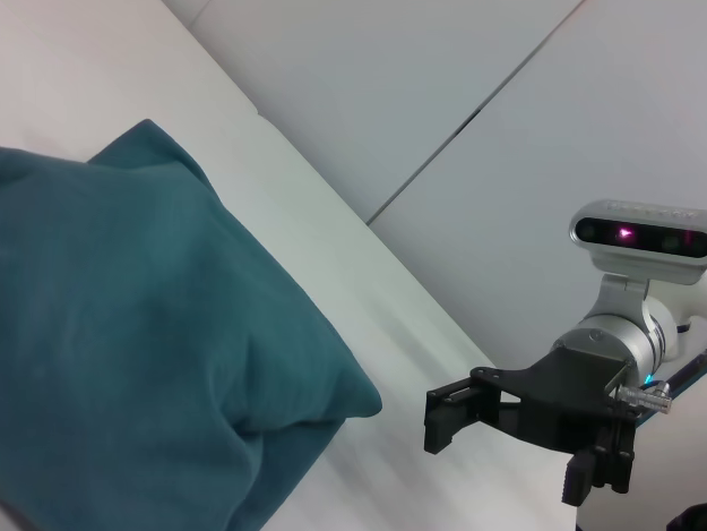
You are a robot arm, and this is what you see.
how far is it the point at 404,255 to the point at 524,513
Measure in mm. 431
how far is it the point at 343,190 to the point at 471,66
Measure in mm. 229
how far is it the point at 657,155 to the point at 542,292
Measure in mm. 210
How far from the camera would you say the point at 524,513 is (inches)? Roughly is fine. 22
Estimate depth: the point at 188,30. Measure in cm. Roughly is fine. 99
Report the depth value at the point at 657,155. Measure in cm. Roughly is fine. 83
